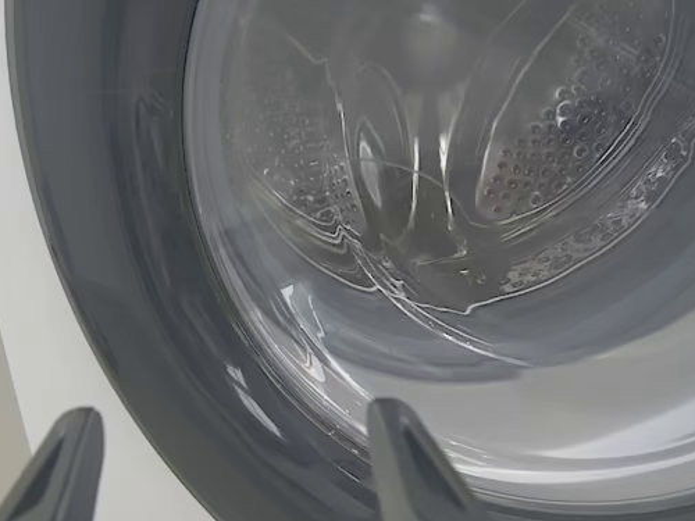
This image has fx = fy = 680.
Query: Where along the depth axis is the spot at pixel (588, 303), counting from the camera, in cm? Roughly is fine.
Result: 44 centimetres
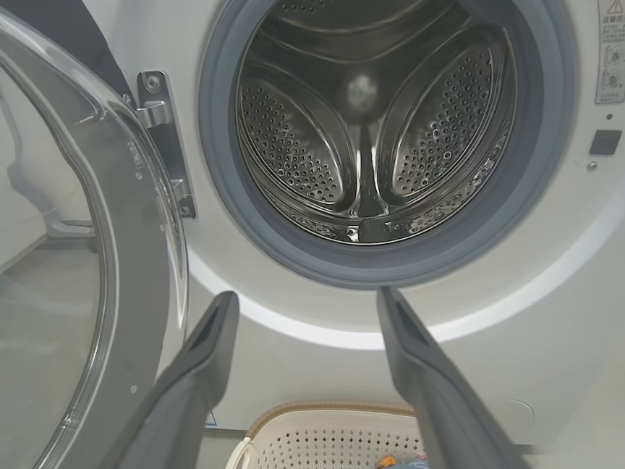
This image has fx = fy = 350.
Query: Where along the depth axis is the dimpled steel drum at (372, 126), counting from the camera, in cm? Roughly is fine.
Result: 64 centimetres
